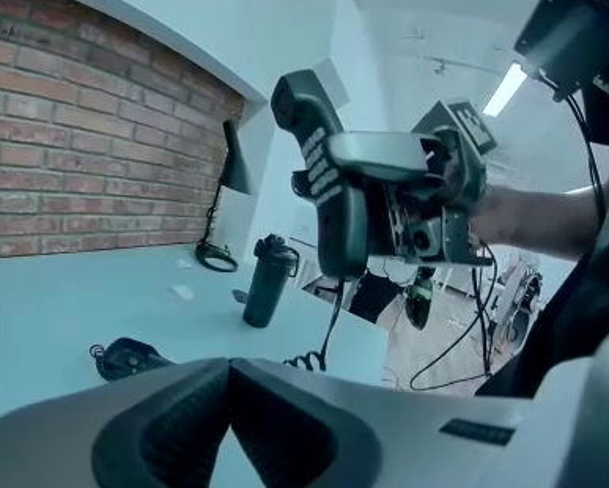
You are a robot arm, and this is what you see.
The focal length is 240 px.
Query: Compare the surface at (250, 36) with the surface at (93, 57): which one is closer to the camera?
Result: The surface at (93, 57) is closer.
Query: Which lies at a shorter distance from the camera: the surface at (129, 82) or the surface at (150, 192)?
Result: The surface at (129, 82), I think.
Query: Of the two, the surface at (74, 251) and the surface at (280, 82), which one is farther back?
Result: The surface at (74, 251) is further away.
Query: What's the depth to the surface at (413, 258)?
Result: It's about 232 mm away.
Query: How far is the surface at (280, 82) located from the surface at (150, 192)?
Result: The distance is about 694 mm.
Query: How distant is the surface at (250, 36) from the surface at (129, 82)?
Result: approx 468 mm
